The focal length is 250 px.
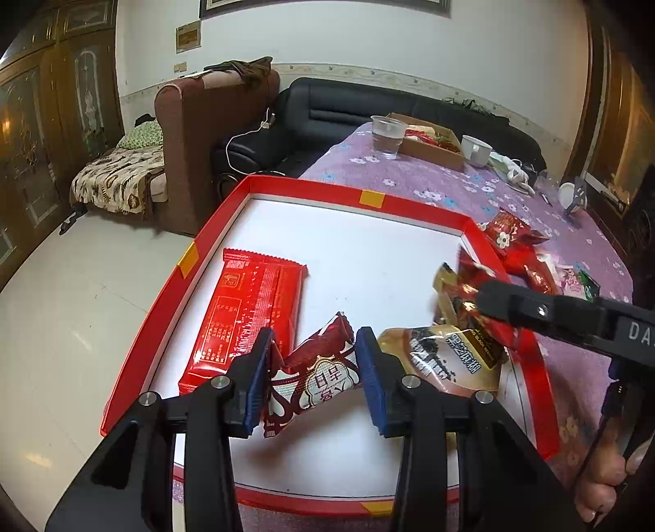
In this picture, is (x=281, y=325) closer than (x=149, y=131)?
Yes

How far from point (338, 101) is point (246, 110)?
55.7 cm

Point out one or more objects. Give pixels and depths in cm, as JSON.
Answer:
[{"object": "dark-red candy", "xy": [315, 377], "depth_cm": 10.3}, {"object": "gold sesame pouch", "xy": [450, 360], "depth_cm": 10.2}, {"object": "long red packet", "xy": [246, 319], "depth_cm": 13.6}]

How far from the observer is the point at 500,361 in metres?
0.101

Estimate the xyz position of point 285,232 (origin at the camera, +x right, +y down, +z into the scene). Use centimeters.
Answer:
(-2.7, -3.3, 22.6)

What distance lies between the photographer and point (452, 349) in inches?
4.14

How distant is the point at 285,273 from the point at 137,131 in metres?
2.562

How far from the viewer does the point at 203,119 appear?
98.2 centimetres

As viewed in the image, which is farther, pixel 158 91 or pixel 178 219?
pixel 178 219

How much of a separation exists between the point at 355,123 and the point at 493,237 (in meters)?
1.373

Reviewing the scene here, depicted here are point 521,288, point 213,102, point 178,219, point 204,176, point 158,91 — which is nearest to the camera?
point 521,288

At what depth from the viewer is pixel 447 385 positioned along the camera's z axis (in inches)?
3.71

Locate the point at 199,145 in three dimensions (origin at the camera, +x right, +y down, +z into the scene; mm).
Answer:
(-570, -606, 1046)

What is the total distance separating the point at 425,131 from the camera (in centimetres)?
57.6

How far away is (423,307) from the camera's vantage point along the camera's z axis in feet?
0.584

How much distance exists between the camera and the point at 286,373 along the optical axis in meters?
0.101

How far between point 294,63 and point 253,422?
6.644ft

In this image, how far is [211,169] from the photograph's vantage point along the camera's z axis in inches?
47.32
